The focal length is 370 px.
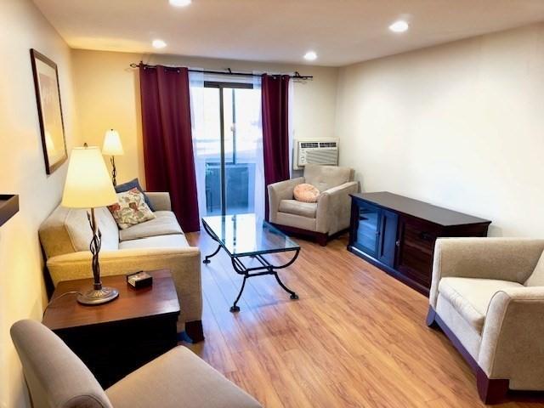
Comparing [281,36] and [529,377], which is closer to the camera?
[529,377]

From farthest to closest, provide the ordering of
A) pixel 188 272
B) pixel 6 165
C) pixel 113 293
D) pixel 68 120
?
pixel 68 120 → pixel 188 272 → pixel 113 293 → pixel 6 165

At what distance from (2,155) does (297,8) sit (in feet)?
6.36

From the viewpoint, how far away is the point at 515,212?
2.96 m

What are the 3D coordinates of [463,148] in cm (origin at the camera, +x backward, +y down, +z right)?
(-340, -51, 177)

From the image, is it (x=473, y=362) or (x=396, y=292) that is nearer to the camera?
(x=473, y=362)

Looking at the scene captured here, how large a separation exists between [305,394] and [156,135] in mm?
3532

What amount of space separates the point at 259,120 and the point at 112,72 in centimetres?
188

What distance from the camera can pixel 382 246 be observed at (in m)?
3.73

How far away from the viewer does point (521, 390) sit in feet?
6.65

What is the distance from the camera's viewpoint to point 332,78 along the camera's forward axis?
5.33m

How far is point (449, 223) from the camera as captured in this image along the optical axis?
3033 millimetres

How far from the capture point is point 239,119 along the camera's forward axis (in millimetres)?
5035

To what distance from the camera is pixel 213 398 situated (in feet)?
4.46

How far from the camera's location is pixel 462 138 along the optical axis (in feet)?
11.2

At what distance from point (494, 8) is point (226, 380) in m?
2.71

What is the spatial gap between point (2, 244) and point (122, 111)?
3.26m

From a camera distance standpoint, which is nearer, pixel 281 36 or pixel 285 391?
pixel 285 391

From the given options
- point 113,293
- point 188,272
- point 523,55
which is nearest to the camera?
point 113,293

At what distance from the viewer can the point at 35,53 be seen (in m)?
2.32

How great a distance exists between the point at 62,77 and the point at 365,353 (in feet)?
11.5

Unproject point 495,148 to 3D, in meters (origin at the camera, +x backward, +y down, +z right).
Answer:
(-3.11, -0.47, 1.89)

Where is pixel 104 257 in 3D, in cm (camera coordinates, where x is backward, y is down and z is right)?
(-223, 33, -101)
